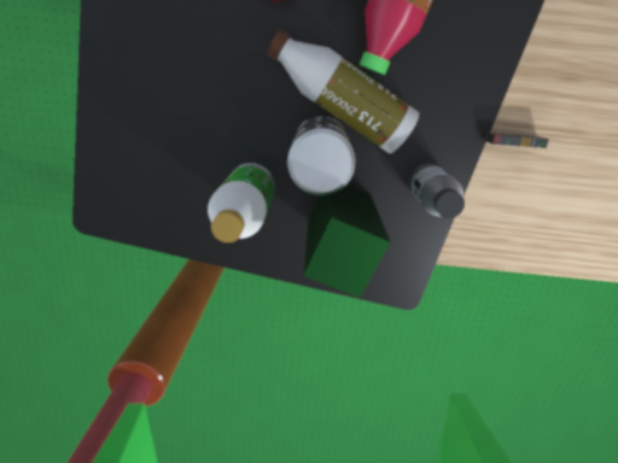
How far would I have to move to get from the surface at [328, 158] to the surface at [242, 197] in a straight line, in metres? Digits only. 0.096
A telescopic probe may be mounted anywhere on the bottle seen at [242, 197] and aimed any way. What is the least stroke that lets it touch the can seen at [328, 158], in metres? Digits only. 0.043
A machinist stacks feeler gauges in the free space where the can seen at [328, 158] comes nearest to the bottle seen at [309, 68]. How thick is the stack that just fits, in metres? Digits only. 0.005
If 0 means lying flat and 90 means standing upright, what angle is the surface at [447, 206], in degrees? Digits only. 0
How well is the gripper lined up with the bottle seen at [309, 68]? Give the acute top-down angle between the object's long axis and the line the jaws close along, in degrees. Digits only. 33
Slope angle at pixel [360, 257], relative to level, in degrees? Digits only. 0
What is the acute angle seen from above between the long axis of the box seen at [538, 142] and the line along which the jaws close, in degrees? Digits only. 4
